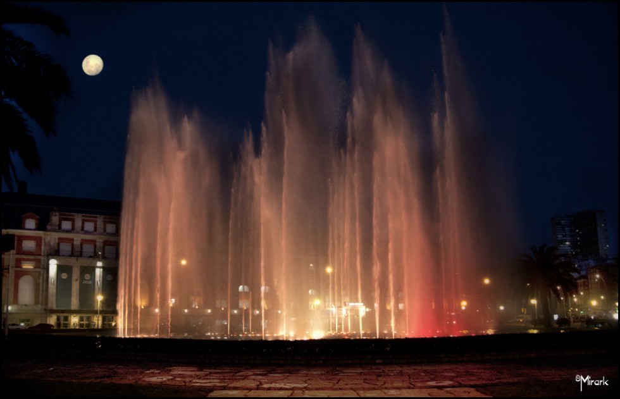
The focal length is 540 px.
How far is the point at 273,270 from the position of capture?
225ft

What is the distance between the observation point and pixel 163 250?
63312 millimetres

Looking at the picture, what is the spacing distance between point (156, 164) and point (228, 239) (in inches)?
1128

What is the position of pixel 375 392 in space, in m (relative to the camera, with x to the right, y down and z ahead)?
(1.47, 4.33, 12.13)

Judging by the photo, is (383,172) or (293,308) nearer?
(383,172)

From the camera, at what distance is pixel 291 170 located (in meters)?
40.8

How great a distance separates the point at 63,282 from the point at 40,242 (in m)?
5.27

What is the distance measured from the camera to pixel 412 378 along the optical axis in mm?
14422

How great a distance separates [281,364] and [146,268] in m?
50.6

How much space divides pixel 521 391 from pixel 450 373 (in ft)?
11.8

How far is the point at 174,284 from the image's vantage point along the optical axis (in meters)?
67.2

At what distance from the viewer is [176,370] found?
1612cm

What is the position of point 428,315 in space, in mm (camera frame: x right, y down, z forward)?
(8330, 8130, 38000)

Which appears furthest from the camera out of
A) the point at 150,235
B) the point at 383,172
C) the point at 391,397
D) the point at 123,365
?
the point at 150,235

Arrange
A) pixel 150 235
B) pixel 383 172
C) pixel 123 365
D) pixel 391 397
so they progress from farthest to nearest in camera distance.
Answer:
pixel 150 235 → pixel 383 172 → pixel 123 365 → pixel 391 397

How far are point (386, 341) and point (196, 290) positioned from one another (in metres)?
54.6

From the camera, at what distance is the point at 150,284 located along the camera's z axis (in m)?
64.4

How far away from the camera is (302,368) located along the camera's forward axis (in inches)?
656

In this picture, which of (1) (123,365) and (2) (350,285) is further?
(2) (350,285)

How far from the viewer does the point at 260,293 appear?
72.3m

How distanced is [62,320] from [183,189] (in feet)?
69.9

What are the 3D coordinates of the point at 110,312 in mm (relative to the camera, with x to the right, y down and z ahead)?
(-22234, 12544, 60281)
